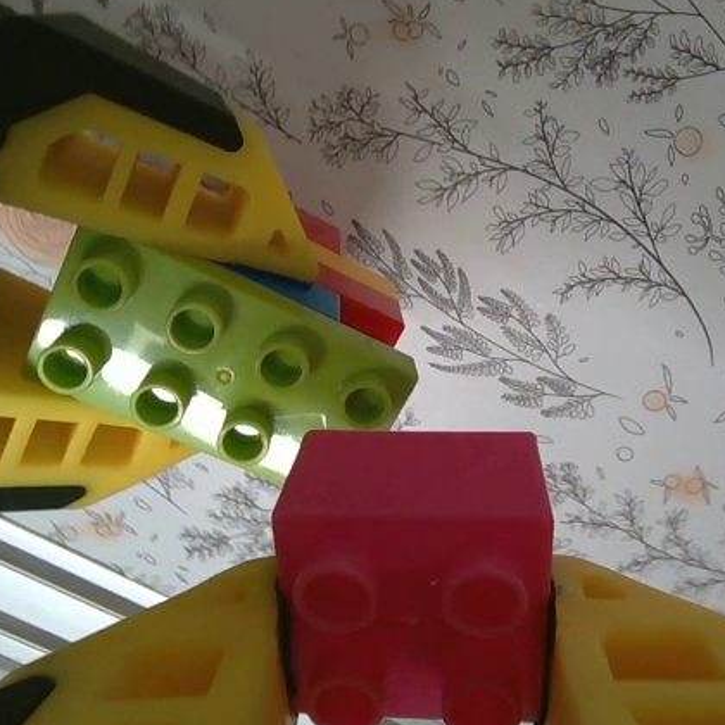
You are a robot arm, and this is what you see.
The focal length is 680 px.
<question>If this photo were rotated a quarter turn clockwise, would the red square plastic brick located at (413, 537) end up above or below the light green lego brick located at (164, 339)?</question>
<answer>below</answer>
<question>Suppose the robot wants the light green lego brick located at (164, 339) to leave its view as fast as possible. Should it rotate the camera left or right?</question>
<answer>right</answer>
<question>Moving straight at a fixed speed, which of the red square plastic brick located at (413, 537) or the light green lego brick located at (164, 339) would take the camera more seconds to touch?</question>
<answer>the light green lego brick</answer>
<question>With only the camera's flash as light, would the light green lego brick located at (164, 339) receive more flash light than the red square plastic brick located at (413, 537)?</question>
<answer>no</answer>
